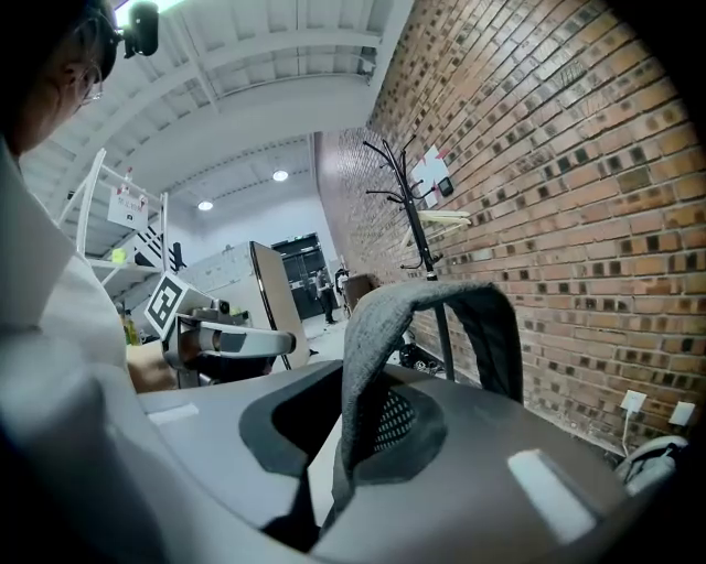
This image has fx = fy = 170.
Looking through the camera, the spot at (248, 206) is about 225.0 inches away.
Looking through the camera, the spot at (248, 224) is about 225.6 inches away.
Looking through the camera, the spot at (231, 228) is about 220.5 inches away.
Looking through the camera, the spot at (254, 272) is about 68.8 inches away.
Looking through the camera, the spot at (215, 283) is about 66.6 inches away.
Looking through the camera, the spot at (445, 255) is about 40.4 inches away.
